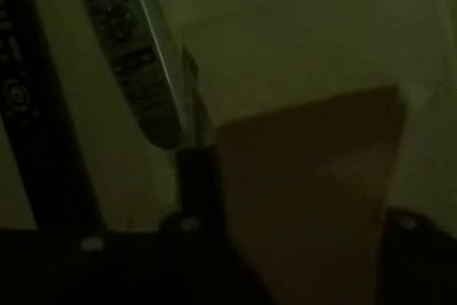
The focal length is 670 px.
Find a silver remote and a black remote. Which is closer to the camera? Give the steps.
Silver remote: pixel (117, 17), depth ≈ 42.7 cm
Black remote: pixel (16, 82), depth ≈ 49.9 cm
Comparison: 42.7 < 49.9
Answer: silver remote
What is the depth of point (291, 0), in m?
0.377
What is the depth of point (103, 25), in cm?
43.4
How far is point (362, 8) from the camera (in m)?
0.356
